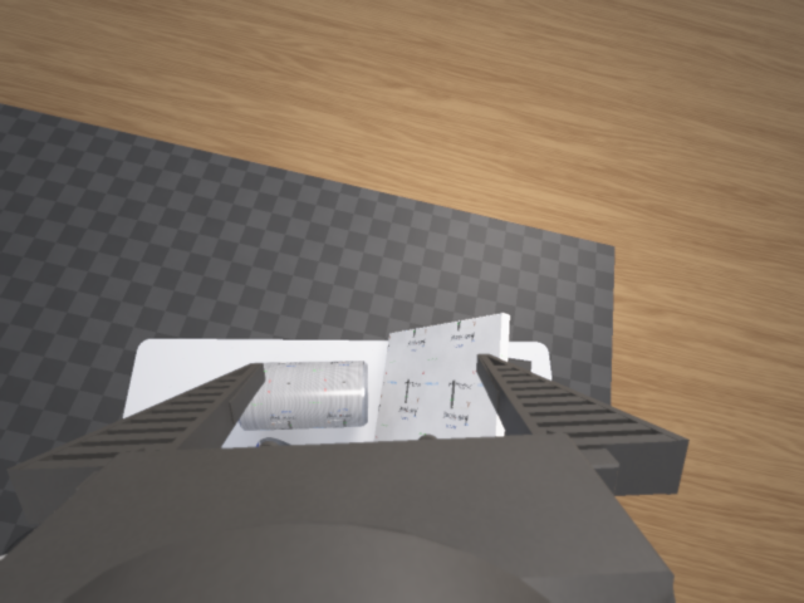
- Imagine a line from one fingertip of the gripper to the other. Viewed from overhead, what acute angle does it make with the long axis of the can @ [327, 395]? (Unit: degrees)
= 1
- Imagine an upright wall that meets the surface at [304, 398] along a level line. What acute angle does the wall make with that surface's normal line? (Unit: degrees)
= 9
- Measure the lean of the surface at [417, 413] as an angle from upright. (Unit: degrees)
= 30
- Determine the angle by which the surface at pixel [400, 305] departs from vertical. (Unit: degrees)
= 90
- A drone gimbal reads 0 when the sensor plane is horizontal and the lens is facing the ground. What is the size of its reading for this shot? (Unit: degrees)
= 17
